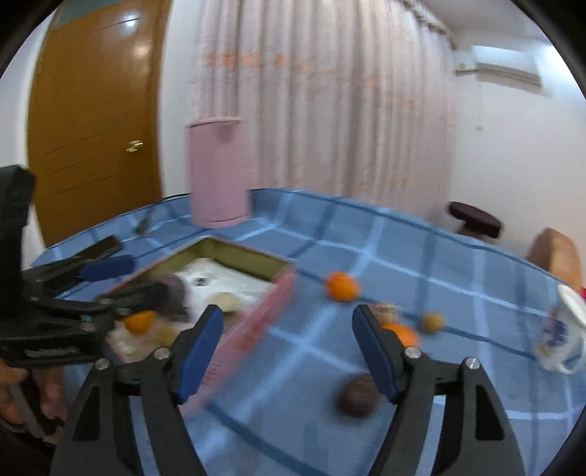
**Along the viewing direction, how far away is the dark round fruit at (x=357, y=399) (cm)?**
About 13.4 centimeters

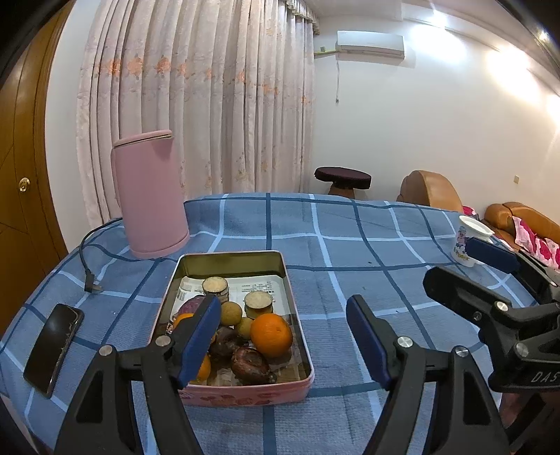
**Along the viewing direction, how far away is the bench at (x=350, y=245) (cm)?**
About 42.5 centimeters

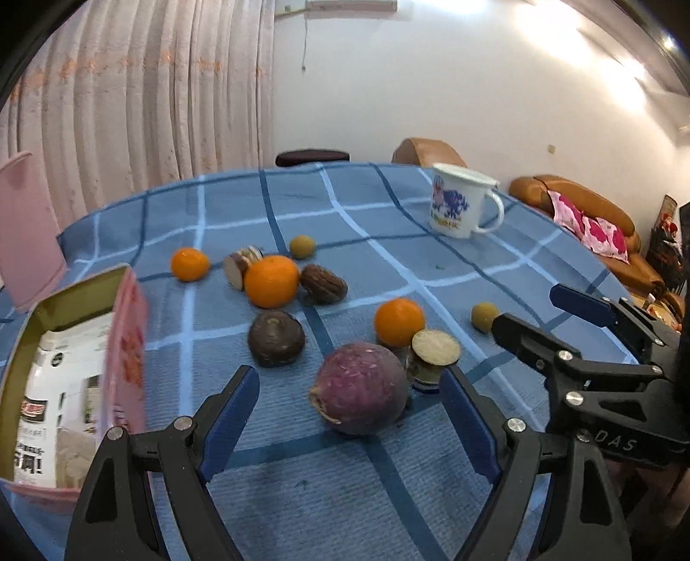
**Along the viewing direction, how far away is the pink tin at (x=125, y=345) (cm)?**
About 13.3 centimeters

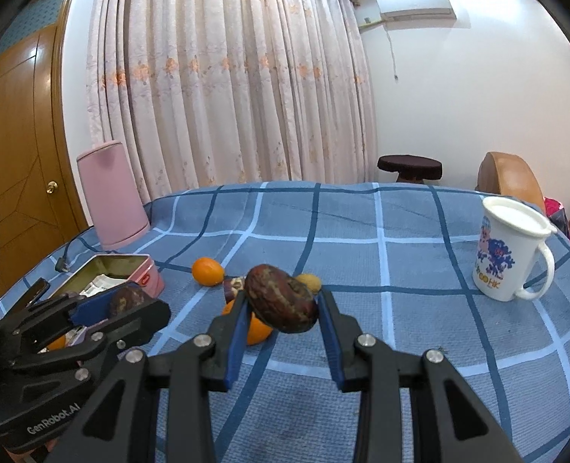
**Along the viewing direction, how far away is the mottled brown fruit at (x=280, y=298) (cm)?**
About 10.1 centimeters

